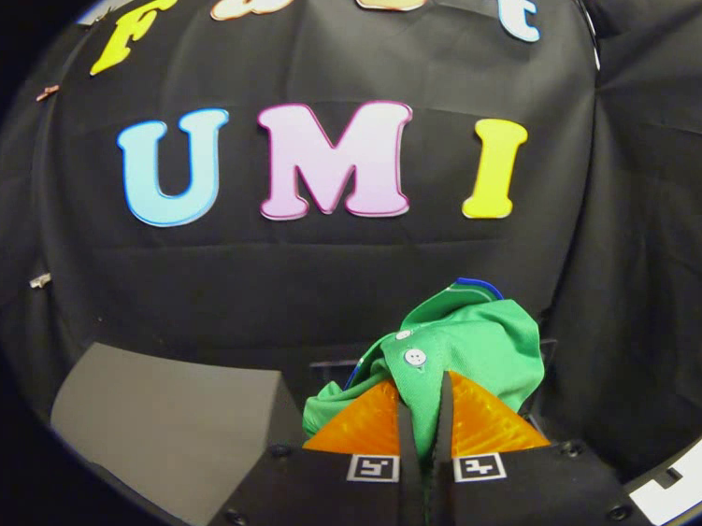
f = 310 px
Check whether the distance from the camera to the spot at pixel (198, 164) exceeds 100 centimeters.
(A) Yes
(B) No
(B) No
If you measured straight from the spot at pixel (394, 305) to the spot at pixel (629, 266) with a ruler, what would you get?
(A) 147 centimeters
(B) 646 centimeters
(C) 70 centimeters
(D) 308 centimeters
(C) 70 centimeters
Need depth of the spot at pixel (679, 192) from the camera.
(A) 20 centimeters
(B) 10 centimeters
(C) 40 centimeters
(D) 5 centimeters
(C) 40 centimeters
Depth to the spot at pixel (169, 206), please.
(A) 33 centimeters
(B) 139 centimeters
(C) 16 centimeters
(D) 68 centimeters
(D) 68 centimeters
